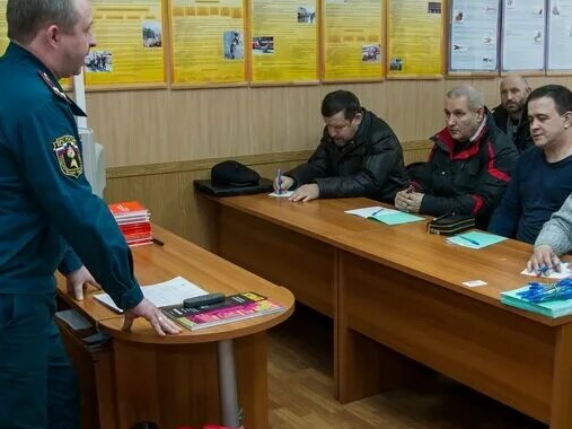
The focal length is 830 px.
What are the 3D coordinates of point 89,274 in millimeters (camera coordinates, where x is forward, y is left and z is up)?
(2646, 602, -189)

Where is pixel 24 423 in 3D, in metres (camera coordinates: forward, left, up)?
(2.19, 0.66, -0.54)

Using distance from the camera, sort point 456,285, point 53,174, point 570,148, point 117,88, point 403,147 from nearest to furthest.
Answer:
point 53,174
point 456,285
point 570,148
point 117,88
point 403,147

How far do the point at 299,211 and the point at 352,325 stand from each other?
69cm

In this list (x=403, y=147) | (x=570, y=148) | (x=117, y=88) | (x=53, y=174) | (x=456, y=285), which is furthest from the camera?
(x=403, y=147)

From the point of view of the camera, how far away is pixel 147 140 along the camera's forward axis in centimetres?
426

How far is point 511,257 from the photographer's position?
2926 millimetres

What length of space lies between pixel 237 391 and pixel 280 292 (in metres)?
0.32

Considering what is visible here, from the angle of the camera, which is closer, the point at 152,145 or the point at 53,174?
the point at 53,174

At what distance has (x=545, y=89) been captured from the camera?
10.5ft

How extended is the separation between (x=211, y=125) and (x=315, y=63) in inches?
27.1

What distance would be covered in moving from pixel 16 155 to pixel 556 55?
4.34 m

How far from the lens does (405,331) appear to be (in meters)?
3.08

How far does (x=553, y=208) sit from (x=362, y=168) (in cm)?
124

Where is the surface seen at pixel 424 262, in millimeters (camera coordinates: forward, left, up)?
(2894, -492, -170)

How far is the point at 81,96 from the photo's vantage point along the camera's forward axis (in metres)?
4.02

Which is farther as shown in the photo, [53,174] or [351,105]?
[351,105]

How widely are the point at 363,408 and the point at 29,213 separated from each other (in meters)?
1.84

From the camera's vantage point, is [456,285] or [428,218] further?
[428,218]

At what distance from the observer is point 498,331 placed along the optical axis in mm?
2622

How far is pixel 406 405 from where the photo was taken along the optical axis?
11.4 ft

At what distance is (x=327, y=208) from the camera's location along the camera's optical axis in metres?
3.94

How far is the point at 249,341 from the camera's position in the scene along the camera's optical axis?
2567 millimetres
